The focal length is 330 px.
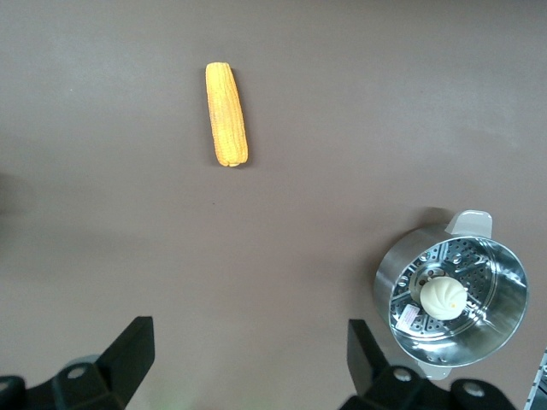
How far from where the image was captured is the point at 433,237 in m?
0.54

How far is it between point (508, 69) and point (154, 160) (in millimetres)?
605

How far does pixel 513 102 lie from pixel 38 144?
2.598 feet

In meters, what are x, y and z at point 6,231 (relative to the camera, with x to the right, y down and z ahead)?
(-0.458, 0.044, 0.558)

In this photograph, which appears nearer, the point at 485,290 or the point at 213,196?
the point at 213,196

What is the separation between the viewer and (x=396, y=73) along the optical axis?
53.6cm

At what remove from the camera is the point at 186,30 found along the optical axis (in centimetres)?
50.6

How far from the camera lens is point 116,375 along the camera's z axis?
11.5 centimetres

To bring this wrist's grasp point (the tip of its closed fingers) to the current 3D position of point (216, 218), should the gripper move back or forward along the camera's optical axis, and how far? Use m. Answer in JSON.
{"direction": "forward", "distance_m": 0.408}

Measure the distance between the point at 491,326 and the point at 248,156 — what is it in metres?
0.53

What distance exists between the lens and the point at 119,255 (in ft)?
1.89

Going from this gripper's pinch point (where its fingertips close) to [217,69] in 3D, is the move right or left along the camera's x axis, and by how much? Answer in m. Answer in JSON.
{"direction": "left", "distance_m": 0.075}

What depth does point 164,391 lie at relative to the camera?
0.64 m

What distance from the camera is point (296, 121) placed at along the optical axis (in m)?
0.54

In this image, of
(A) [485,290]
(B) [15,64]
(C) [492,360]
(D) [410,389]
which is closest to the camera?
(D) [410,389]

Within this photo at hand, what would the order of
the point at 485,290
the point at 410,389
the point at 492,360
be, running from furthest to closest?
1. the point at 492,360
2. the point at 485,290
3. the point at 410,389

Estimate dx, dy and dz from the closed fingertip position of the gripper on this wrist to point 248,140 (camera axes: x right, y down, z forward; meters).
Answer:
(-0.034, -0.168, 0.382)

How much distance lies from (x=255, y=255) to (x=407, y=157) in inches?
12.39

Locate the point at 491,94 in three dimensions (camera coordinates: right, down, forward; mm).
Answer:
(363, -188, 551)

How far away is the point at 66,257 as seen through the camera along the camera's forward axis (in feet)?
1.88

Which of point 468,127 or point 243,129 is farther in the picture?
point 468,127

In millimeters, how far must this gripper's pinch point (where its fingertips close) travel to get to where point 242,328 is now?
489

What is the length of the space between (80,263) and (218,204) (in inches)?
10.46

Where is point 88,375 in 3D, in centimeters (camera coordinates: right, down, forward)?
(-6.0, 5.5, 10.6)

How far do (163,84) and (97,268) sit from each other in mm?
337

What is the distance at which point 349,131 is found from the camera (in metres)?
0.55

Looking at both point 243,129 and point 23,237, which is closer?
point 243,129
